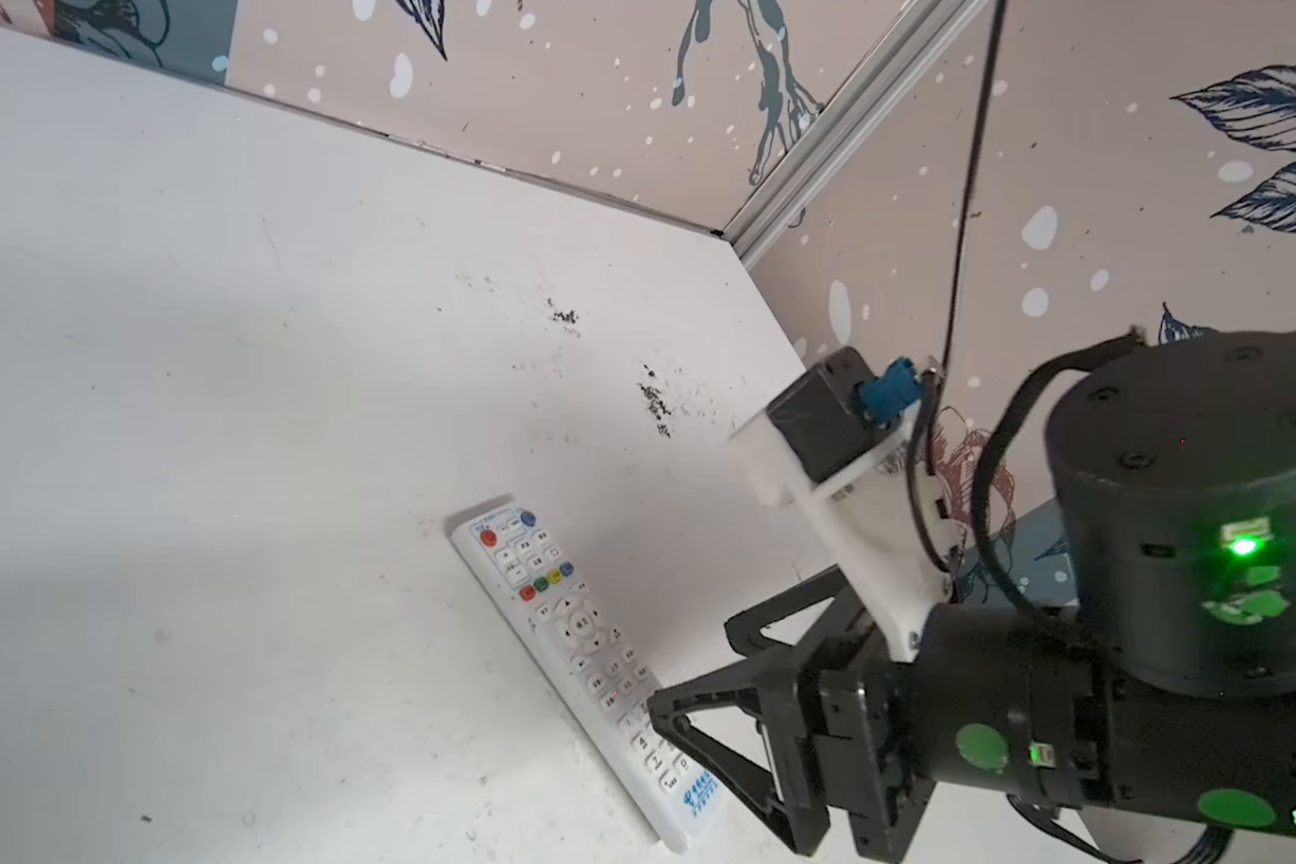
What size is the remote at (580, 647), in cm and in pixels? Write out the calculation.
True span ~ 18.4 cm
Opposite edges: (485, 512), (705, 825)
Span in the image = sqrt((705 - 485)**2 + (825 - 512)**2) = 383 px
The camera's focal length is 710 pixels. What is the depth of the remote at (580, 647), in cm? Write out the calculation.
Depth = focal length * true span / span in the image = 710 * 18.4 / 383 = 34.1 cm
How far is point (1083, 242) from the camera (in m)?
0.630
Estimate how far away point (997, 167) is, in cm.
67.1
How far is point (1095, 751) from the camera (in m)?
0.203
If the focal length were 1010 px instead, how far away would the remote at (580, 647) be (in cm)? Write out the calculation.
Depth = focal length * true span / span in the image = 1010 * 18.4 / 383 = 48.5 cm
